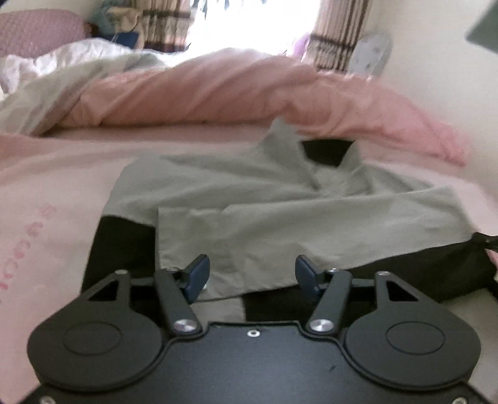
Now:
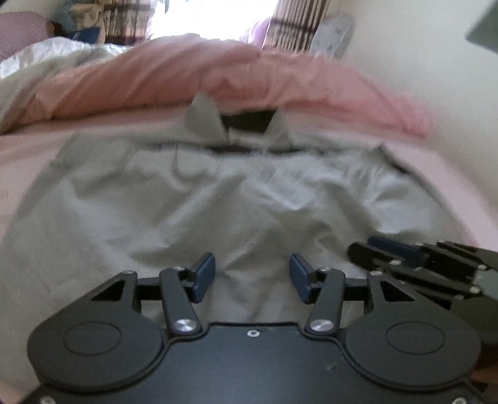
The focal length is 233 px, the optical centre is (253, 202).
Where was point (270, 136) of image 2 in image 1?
[346, 171]
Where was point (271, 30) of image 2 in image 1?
[311, 46]
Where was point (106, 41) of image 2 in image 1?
[145, 46]
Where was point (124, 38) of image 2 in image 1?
[163, 45]
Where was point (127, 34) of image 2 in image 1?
[166, 41]
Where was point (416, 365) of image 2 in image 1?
on the gripper
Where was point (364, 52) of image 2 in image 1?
[401, 72]
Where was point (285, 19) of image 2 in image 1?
[325, 34]
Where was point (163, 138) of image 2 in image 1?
[243, 167]
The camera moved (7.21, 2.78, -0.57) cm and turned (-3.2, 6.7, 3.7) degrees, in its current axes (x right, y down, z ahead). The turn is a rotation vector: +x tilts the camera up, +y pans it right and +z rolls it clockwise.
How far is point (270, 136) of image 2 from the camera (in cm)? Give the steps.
Same point in image 1: (346, 171)
Lens distortion: too large to triangulate
Depth by eye ≈ 35.1 cm
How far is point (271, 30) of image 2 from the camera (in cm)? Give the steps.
Same point in image 1: (311, 46)
Lens distortion: too large to triangulate
Depth by eye ≈ 180.1 cm
